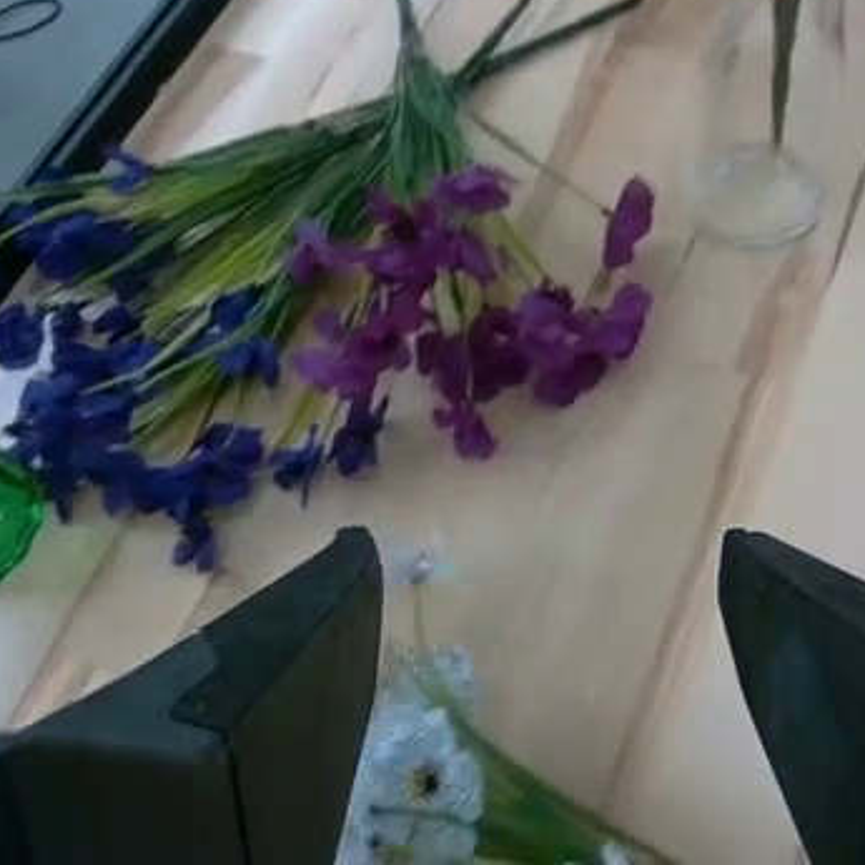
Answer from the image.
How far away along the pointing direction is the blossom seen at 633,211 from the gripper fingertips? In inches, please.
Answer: Approx. 9.0 inches.
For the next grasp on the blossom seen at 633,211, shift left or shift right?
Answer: Right, that's it.
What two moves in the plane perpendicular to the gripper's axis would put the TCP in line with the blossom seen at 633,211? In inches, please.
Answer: Move 1.9 inches right and 0.9 inches up.
